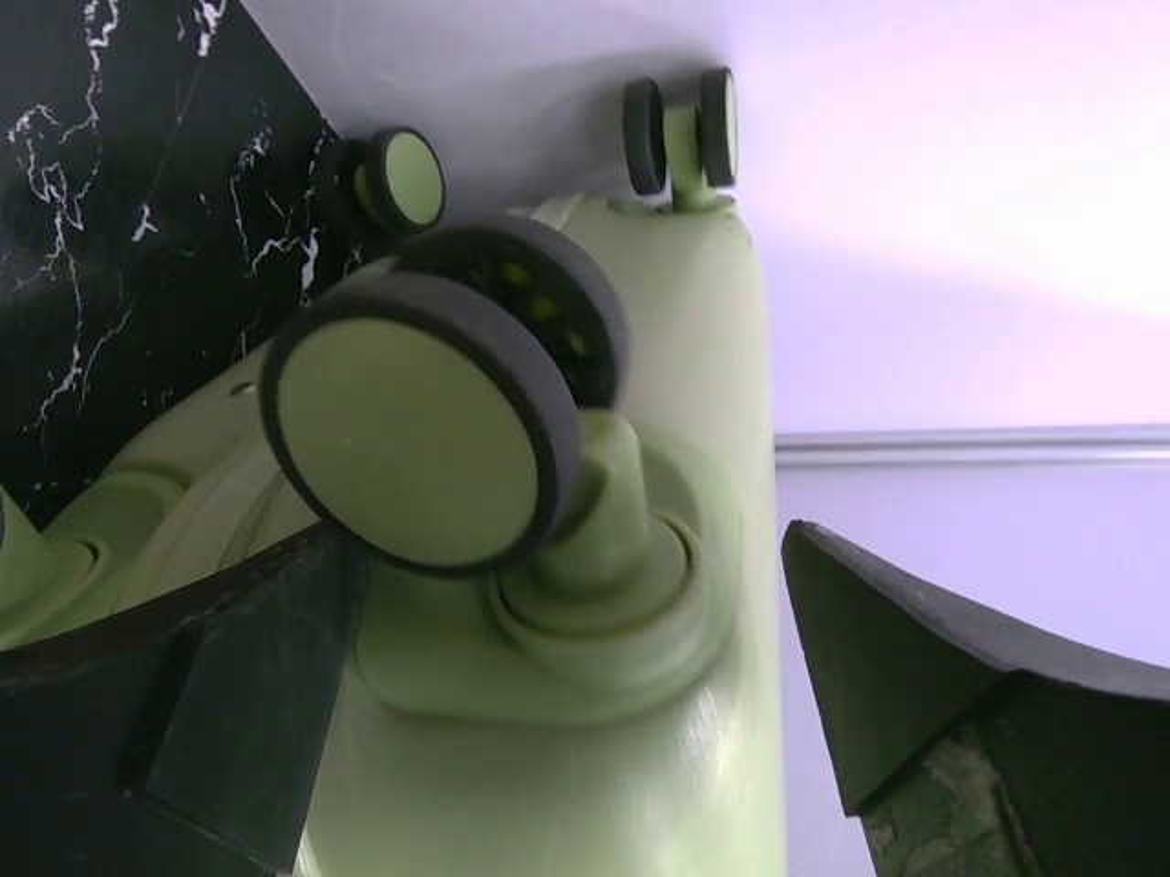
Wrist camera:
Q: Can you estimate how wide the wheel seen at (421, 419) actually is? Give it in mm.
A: 49 mm
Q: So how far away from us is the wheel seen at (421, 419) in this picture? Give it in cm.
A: 11 cm
